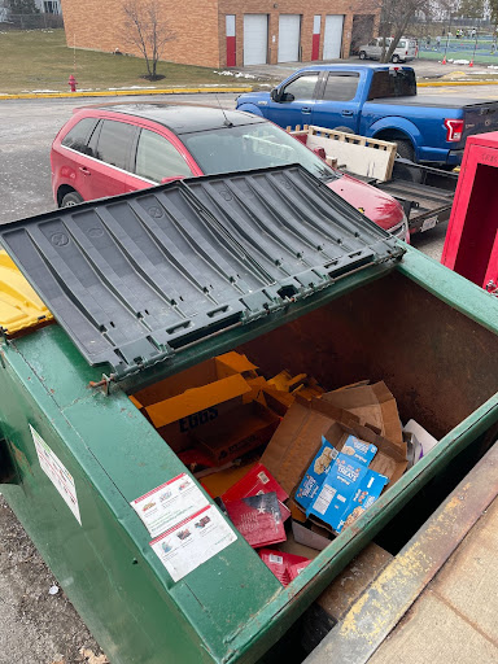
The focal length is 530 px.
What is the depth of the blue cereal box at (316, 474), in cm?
249.2
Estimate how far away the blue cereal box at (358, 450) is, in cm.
248.4
